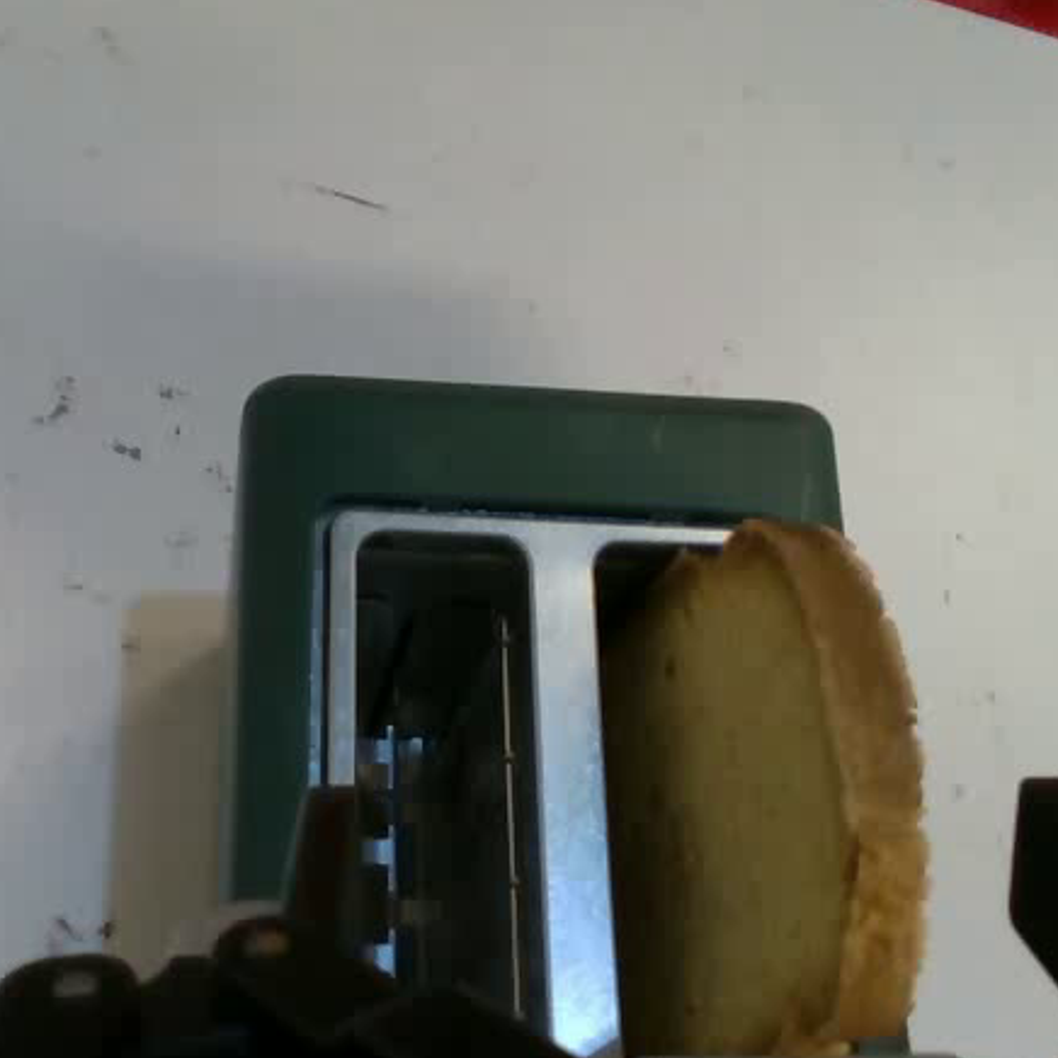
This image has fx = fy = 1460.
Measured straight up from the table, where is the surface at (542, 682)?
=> approx. 15.9 centimetres
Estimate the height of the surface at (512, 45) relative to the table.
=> approx. 0.0 centimetres
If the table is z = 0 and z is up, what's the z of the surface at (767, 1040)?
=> approx. 17.3 centimetres
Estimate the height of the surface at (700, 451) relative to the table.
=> approx. 16.1 centimetres
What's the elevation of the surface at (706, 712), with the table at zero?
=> approx. 16.2 centimetres
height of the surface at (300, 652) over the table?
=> approx. 15.7 centimetres
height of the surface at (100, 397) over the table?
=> approx. 0.0 centimetres
